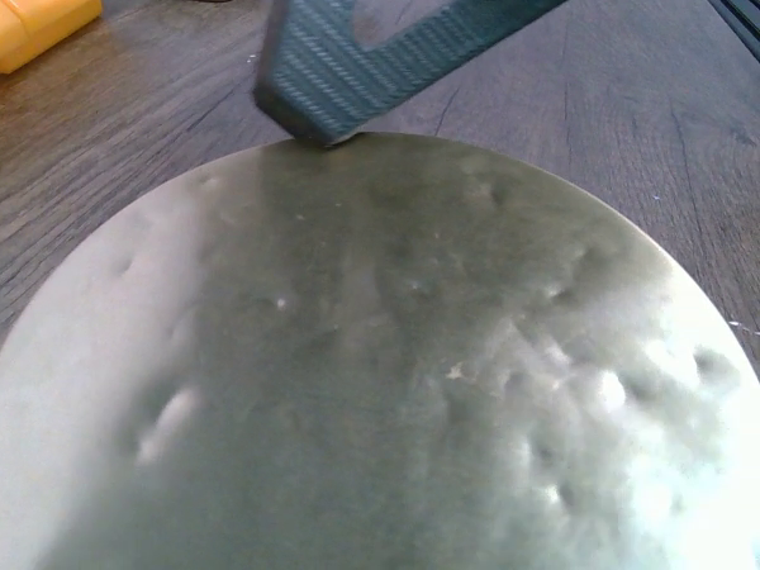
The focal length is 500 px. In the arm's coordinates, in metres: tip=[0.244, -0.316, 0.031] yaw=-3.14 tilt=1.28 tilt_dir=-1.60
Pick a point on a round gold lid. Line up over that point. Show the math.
Round gold lid: pixel (386, 351)
Where the gripper would land: (362, 451)
Offset right in the picture ≈ -0.001 m
Offset up in the picture ≈ -0.013 m, ignoring height (the point only appears above the landing spot because of the viewpoint)
Picture right, in the arm's axes = (cos(yaw), sin(yaw)) = (cos(-3.14), sin(-3.14)) = (-1.000, -0.002)
Picture up, in the arm's axes = (-sin(yaw), cos(yaw)) = (0.002, -1.000)
Move = offset right × picture right + offset up × picture up = -0.001 × (-1.000, -0.002) + (-0.013) × (0.002, -1.000) = (0.001, 0.013) m
Target = tip + move = (0.244, -0.316) + (0.001, 0.013) = (0.245, -0.303) m
Length of the move = √(0.001² + 0.013²) = 0.013 m
Already lined up (within 0.02 m)? 0.013 < 0.02, so yes
